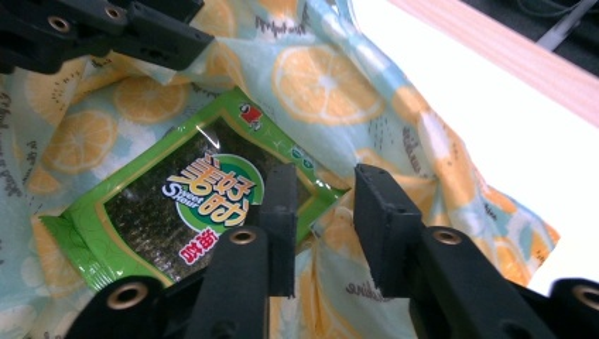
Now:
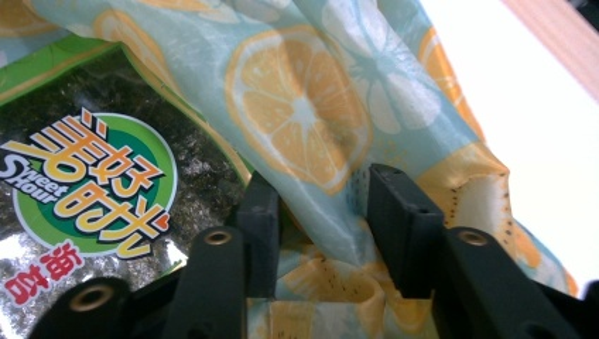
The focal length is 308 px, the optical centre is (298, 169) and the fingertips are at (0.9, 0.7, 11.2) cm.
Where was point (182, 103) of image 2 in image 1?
[261, 143]
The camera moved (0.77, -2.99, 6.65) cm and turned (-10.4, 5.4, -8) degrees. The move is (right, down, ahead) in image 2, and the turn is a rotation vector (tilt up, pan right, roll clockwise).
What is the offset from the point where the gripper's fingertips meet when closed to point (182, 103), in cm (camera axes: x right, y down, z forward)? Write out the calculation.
Match in image 1: (261, 143)
Lens distortion: small
Without the rotation = (261, 143) rotated by (10.4, -5.4, 8) degrees = (238, 77)
Disparity in x = 238 − 182 = 56 px
Pixels from centre = 238 − 298 = -60 px
Depth = (focal length × move right − pixels from centre × move ahead) / disparity = (308 × 0.77 − (-60) × 6.65) / 56 = (237.16 − (-399)) / 56 = 636.16 / 56 = 11.4 cm
Right of the camera = (x − centre x) × depth / focal length = (182 − 298) × 11.4 / 308 = -4.3 cm
Down from the camera = (y − centre y) × depth / focal length = (103 − 169) × 11.4 / 308 = -2.4 cm
From the fingertips = (right, down, depth) − fingertips = (-4.3, -2.4, 11.4) − (0.9, 0.7, 11.2) = (-5.2, -3.1, 0.2) cm
Between the fingers? no
